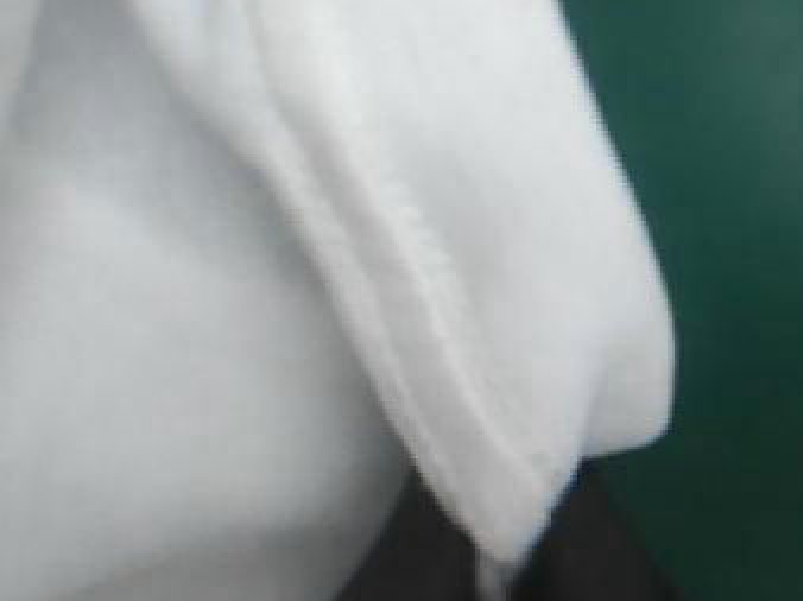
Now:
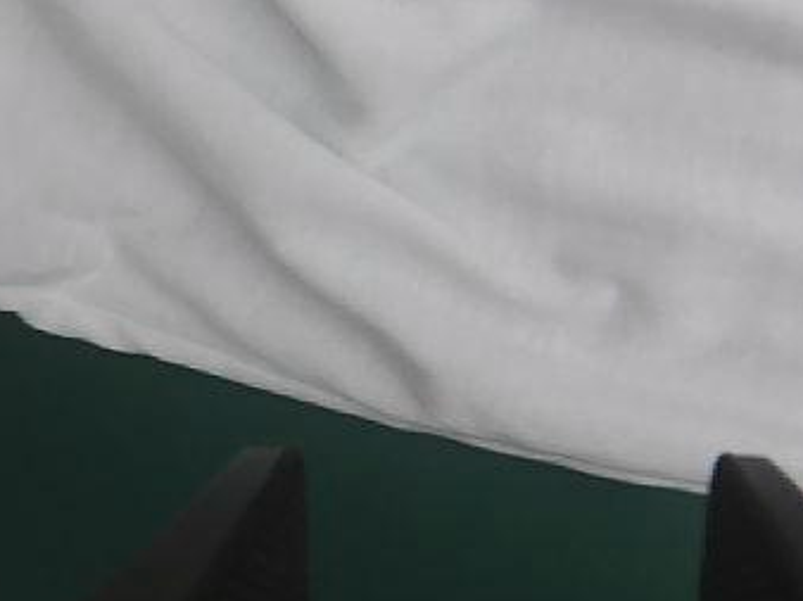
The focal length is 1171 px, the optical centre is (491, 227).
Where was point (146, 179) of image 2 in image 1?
out of view
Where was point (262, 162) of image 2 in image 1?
out of view
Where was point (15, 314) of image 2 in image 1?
out of view
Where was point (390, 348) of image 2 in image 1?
out of view
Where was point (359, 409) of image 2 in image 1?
out of view
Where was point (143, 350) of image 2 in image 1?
out of view
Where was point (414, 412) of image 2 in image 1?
out of view
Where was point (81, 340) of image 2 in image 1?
out of view
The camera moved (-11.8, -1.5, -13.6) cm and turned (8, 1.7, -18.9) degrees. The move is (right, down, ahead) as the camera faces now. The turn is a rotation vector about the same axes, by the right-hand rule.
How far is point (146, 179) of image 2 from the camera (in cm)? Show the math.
Match in image 1: out of view, so can't triangulate
Depth by eye ~ 25.7 cm
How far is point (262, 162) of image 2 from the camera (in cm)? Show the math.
Match in image 1: out of view, so can't triangulate
Depth by eye ~ 25.4 cm
